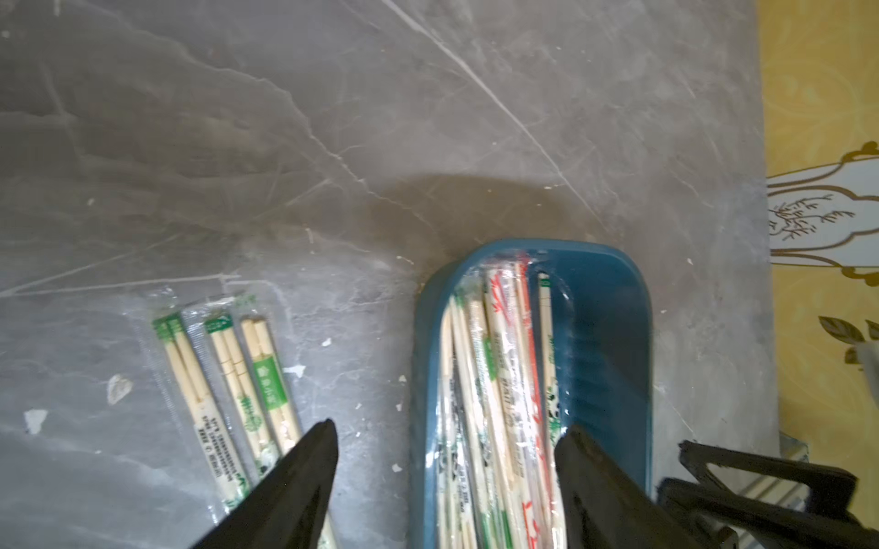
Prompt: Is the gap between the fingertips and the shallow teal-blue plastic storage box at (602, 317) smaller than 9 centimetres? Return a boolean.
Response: false

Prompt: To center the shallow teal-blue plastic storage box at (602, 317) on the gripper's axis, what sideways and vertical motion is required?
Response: 12.4 centimetres right; 5.0 centimetres down

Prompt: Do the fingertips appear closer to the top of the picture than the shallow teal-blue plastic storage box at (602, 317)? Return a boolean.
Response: false

